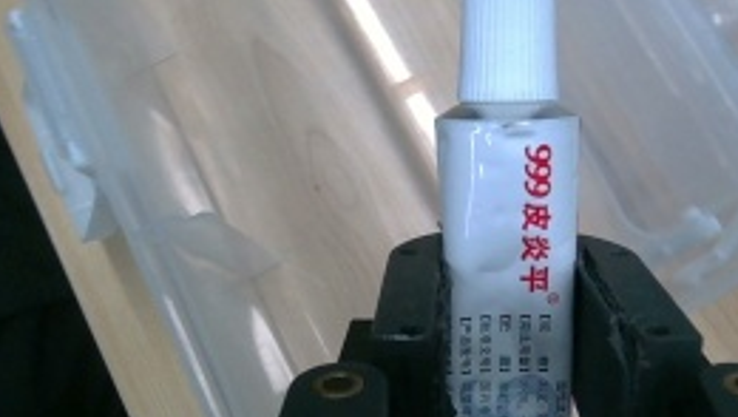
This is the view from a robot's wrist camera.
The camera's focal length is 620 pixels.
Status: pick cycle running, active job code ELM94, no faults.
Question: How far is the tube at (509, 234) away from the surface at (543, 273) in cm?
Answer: 0.8

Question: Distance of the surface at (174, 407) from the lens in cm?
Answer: 28.3

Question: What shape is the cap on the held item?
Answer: It's roughly cylindrical with vertical ribs around the side.

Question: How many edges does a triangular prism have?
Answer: A triangular prism has nine edges.

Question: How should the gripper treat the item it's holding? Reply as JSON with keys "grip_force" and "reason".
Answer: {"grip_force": "light", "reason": "it looks like a soft squeezable tube that could dent or leak if pressed hard"}

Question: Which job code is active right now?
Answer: The active job code is ELM94.

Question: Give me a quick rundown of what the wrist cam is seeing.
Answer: A black two-jaw gripper is holding a white tube with a ribbed white cap and red and dark printing. Behind it are clear plastic items resting on a light wood-grain surface.

